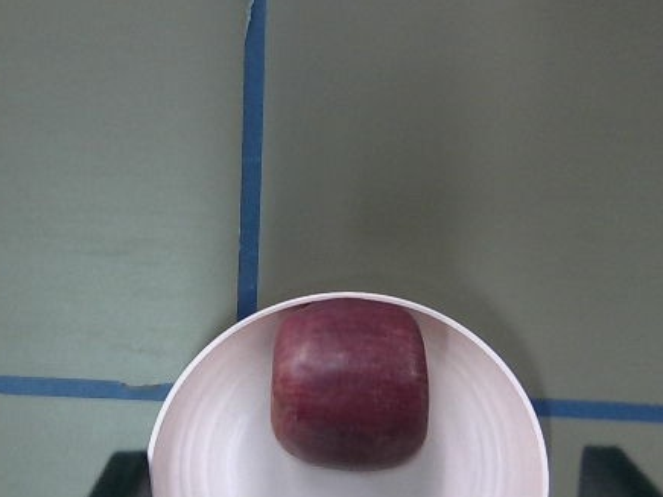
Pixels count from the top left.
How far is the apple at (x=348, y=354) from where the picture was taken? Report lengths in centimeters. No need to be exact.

About 29 centimeters

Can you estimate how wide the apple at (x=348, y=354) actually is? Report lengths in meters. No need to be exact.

About 0.06 meters

